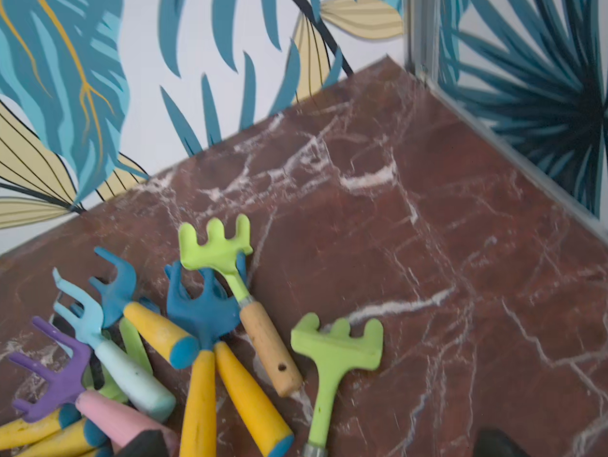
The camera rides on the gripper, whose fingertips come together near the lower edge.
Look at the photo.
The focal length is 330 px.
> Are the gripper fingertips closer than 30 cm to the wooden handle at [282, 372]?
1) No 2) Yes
2
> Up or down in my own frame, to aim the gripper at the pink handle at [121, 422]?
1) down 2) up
1
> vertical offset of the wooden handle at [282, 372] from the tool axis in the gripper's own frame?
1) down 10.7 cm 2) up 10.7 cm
1
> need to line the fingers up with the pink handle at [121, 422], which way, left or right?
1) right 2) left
2
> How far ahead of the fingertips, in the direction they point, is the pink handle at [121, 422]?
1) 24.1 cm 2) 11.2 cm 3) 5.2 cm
2
